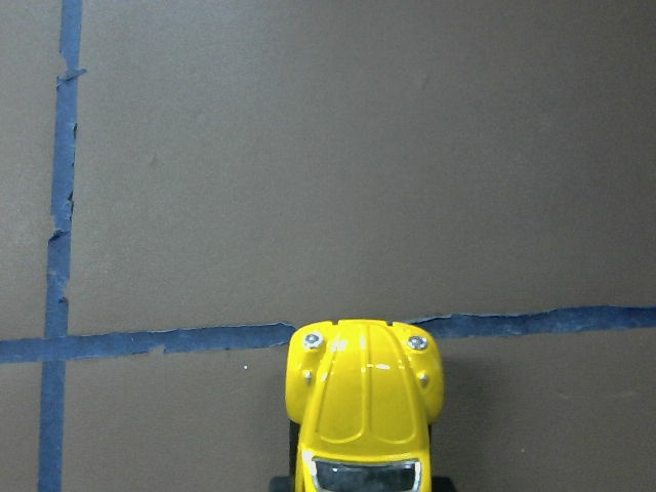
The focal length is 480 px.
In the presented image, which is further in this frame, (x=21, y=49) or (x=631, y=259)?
(x=21, y=49)

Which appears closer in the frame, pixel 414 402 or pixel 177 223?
pixel 414 402

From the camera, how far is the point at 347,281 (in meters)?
0.196

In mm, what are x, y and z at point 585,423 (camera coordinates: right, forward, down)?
(97, 180, 66)

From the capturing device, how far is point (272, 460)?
0.606 ft

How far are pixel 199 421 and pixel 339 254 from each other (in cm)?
8.7

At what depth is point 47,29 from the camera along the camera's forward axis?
231 millimetres

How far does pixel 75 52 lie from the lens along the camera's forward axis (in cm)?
22.6

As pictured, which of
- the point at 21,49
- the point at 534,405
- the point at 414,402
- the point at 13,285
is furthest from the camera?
the point at 21,49

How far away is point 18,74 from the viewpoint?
0.227m

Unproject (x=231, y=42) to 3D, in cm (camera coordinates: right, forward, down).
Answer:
(-4.5, 22.2, -9.6)

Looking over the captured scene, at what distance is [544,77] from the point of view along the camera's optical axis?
20.8 cm

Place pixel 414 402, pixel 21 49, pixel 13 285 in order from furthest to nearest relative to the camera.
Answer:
pixel 21 49 > pixel 13 285 > pixel 414 402

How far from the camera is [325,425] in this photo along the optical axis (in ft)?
0.436

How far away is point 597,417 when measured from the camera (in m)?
0.180

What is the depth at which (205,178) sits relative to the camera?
21.0cm

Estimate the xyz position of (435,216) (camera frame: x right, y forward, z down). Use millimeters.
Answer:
(44, 199, -13)

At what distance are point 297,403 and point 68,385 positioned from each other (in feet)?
0.364

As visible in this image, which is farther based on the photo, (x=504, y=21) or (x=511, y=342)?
(x=504, y=21)

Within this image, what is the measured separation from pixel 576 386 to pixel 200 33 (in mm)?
223

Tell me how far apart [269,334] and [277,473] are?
53 mm

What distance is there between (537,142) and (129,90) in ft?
0.604

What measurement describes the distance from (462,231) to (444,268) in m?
0.017
